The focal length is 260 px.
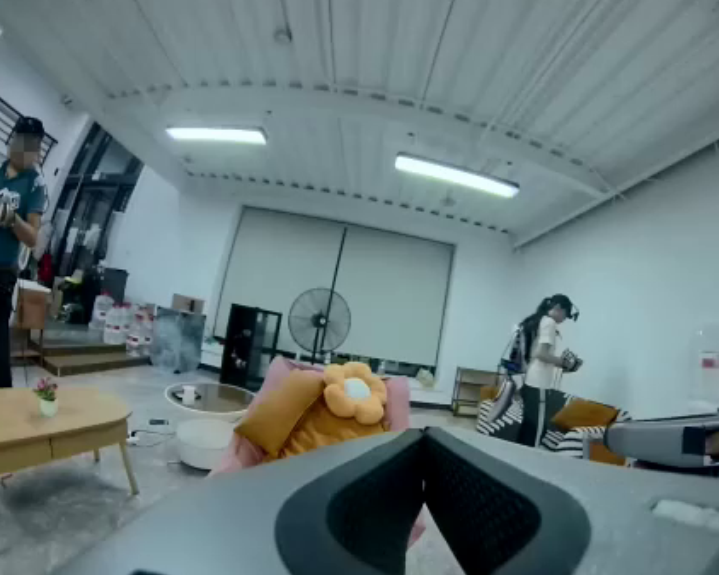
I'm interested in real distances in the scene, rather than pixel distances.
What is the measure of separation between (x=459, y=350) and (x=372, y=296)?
1.58 metres

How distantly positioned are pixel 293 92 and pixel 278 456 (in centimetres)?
265.6

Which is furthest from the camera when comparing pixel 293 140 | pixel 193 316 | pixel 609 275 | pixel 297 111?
pixel 193 316

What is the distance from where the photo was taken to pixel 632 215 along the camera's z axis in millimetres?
1584

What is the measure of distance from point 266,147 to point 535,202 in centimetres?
349.4

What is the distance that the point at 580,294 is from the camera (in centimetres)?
220.3

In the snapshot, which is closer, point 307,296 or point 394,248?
point 307,296

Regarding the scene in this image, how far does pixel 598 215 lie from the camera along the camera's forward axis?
6.766ft

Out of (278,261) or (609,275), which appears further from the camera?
(278,261)

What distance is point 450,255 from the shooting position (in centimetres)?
408.6

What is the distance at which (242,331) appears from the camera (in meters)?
3.42

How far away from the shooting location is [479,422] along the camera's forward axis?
2693 mm

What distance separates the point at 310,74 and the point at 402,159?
1088mm

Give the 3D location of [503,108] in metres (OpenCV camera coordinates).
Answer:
(1.089, -1.500, 1.676)

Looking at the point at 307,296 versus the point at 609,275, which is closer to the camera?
the point at 609,275

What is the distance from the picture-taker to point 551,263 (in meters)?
2.84

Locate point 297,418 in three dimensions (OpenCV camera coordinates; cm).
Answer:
(-23.6, 46.2, 88.3)

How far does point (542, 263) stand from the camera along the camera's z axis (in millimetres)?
3031

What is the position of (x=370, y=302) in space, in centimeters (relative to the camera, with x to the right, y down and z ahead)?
(16.5, 23.6, 401.6)

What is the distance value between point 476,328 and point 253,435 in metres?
3.58

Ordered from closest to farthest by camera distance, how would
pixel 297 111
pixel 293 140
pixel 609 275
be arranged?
pixel 609 275 → pixel 297 111 → pixel 293 140

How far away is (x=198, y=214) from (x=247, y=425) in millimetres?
4403

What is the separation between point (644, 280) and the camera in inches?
54.69
